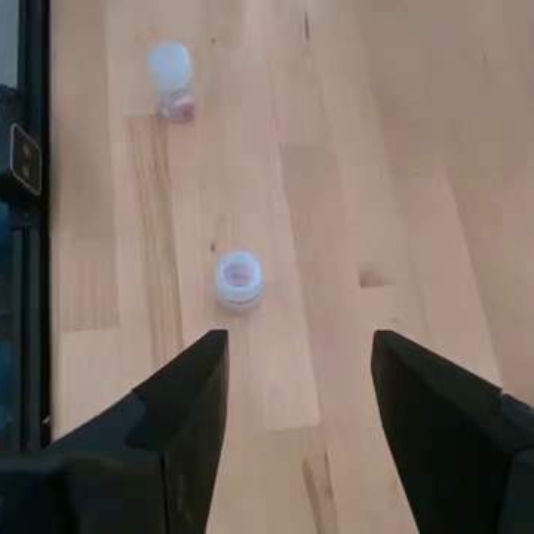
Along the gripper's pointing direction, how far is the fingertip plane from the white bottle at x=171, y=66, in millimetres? The white bottle at x=171, y=66: 294 mm.
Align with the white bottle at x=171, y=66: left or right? Going by the photo, left.
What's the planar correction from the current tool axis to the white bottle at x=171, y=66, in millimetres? Move the gripper 79 mm to the left and 71 mm up.
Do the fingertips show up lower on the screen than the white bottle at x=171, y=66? Yes.
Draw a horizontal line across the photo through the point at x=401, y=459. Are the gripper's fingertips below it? No.
